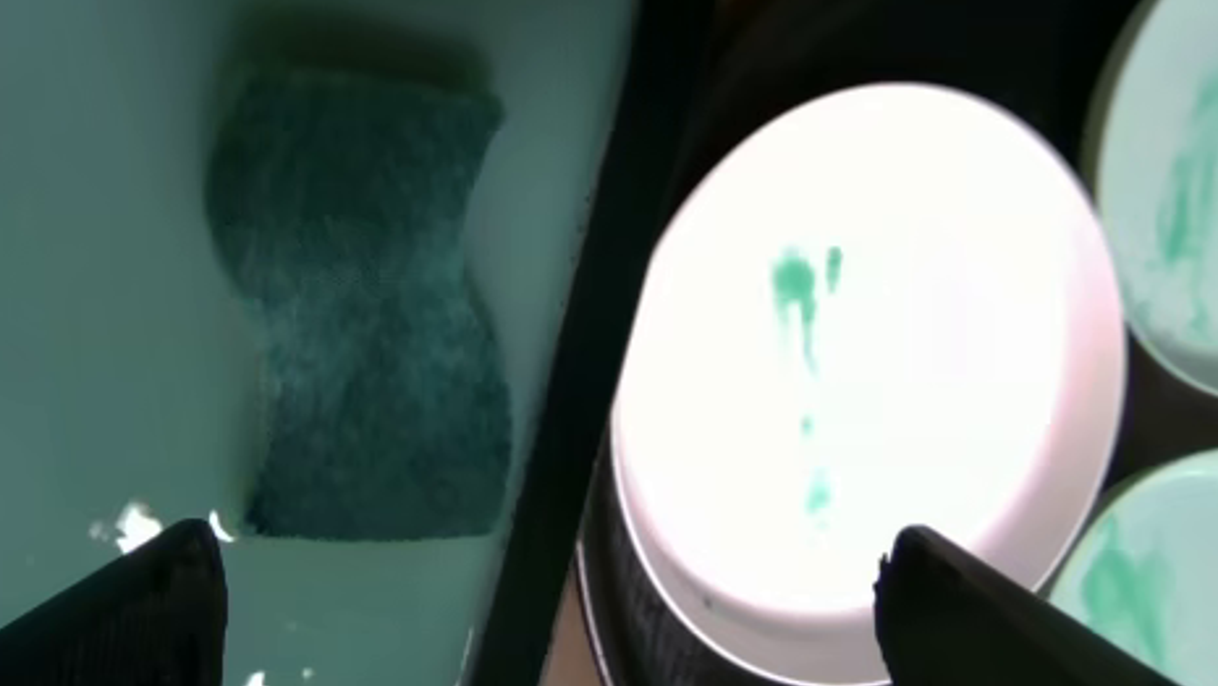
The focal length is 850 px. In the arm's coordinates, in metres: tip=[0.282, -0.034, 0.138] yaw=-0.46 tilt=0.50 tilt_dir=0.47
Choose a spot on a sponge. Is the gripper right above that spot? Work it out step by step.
Sponge: at (360, 307)
Where the gripper would land: (397, 378)
Gap right in the image ≈ -0.009 m
Gap up in the image ≈ 0.018 m
Image right, in the arm's axes = (cos(yaw), sin(yaw)) = (cos(-0.46), sin(-0.46)) = (0.896, -0.444)
Image up, in the arm's axes = (-sin(yaw), cos(yaw)) = (0.444, 0.896)
Move = gap right × image right + gap up × image up = -0.009 × (0.896, -0.444) + 0.018 × (0.444, 0.896) = (0.000, 0.020) m
Target = tip + move = (0.282, -0.034) + (0.000, 0.020) = (0.282, -0.014) m
Distance to move = √(0.000² + 0.020²) = 0.02000 m
Lined up (within 0.02 m)? 0.02000 ≥ 0.02, so no
